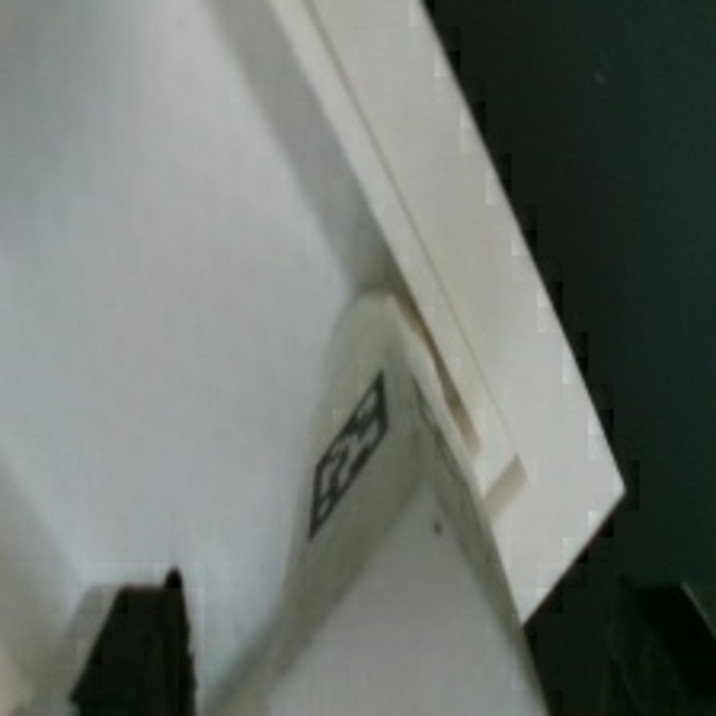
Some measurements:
Q: From the camera, how far is point (266, 420), in cm? Reply in plain English.
A: It's roughly 16.4 centimetres from the lens.
Q: What's the distance to point (142, 234) from the camera position, in cm? Reply in plain English.
A: Approximately 15.4 centimetres.
Q: If I'm looking through this camera, how far away is point (369, 532), in cm? Reply in plain English.
A: Close to 7.7 centimetres.
